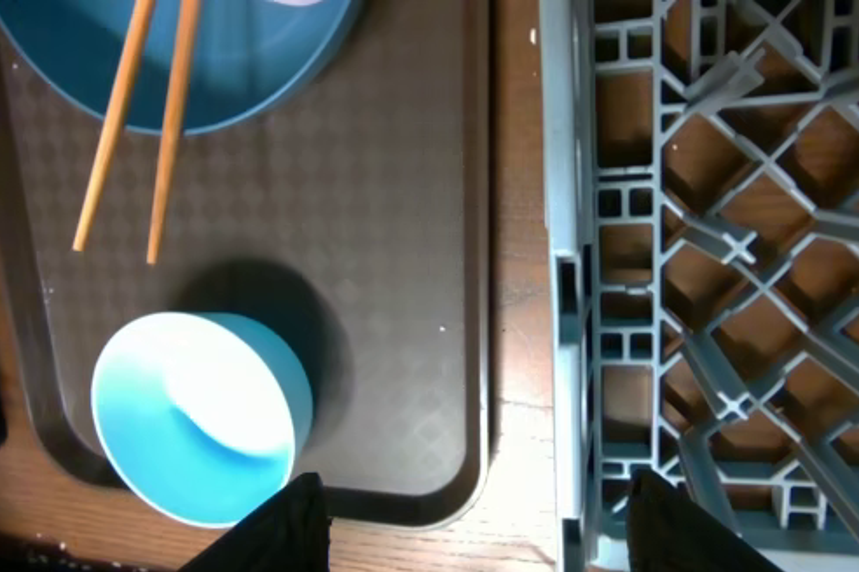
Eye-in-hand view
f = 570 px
Which half, top or bottom, does the light blue cup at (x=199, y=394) occupy after the frame is given a three-quarter turn clockwise? bottom
Which border of the image, left or right, is farther from the light blue cup? right
